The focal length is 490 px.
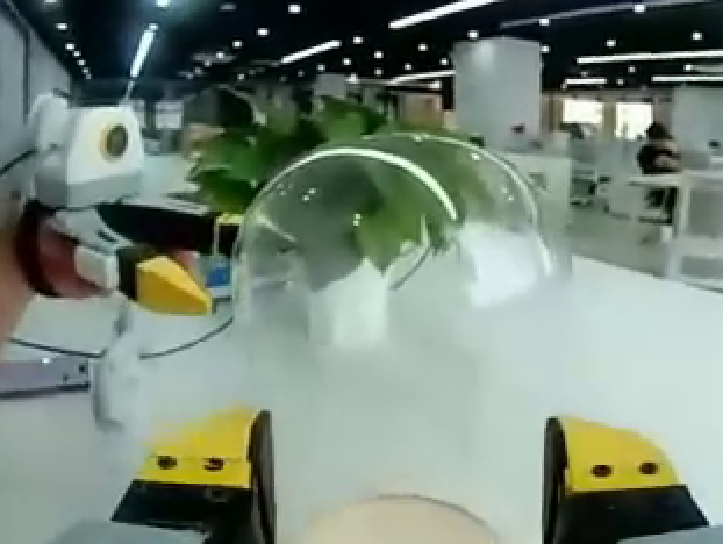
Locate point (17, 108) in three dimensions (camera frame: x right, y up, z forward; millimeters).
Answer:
(-3735, 1509, 4096)

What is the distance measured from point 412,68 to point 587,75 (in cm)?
189.0

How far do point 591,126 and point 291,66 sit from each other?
10.829ft

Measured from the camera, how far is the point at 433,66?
4772mm

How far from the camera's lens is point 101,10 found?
434.6 cm

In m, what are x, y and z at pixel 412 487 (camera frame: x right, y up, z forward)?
(0.037, -0.177, 0.374)

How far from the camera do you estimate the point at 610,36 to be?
442.5 cm

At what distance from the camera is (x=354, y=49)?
15.877ft

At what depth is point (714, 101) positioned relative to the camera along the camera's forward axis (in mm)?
3950

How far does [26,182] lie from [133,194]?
0.279 feet

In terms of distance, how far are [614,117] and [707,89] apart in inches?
44.59

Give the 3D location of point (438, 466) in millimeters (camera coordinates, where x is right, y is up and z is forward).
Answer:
(62, -170, 399)

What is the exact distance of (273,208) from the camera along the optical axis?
206 mm

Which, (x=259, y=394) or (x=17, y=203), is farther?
(x=259, y=394)

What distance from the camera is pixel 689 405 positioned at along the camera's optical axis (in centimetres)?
42.8

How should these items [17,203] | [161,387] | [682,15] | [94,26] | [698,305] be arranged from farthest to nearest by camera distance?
[94,26] > [682,15] > [698,305] > [161,387] > [17,203]

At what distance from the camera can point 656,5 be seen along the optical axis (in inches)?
150.40

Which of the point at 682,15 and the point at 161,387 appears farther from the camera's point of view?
the point at 682,15

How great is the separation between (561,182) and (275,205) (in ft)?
14.742

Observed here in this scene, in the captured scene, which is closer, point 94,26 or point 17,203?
point 17,203

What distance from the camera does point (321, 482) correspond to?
382 millimetres

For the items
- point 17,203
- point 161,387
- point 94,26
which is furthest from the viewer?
point 94,26

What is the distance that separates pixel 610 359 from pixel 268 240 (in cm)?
50.6
